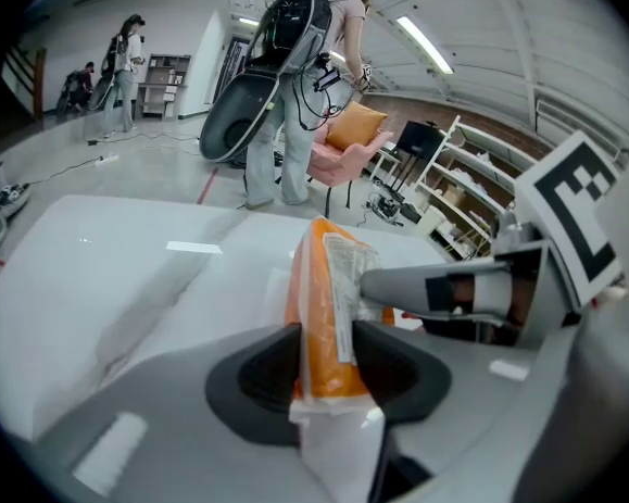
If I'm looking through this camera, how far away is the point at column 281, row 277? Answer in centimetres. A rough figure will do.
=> Around 21 cm.
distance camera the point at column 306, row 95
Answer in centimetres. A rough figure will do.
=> Close to 62 cm.
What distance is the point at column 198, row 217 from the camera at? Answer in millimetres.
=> 219 mm, roughly.
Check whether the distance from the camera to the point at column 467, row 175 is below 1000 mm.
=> No.
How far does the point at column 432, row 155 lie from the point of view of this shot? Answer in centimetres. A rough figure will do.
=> 233 cm or so.
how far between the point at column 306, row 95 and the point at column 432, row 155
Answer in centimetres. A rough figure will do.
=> About 300 cm.
